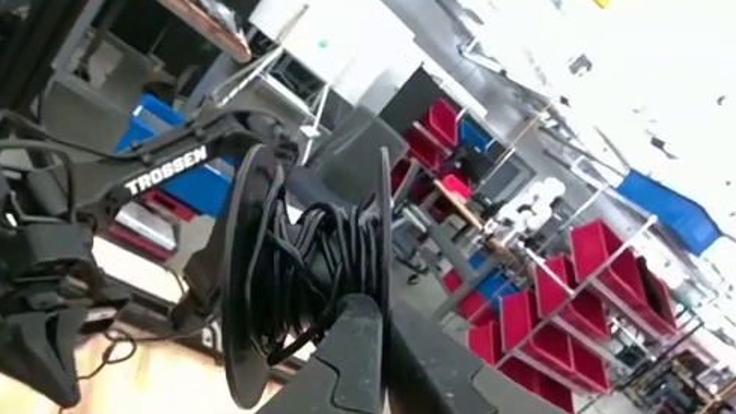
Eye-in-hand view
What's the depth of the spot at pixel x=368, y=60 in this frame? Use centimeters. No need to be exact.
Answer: 503 centimeters
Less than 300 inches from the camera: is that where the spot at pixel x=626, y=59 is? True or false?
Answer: true
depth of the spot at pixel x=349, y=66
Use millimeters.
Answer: 5011 millimeters
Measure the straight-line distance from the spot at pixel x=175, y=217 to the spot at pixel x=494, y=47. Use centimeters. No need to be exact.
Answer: 427 centimeters
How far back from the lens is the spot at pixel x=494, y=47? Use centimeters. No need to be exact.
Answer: 540 centimeters
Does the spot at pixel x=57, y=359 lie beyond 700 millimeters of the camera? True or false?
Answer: false
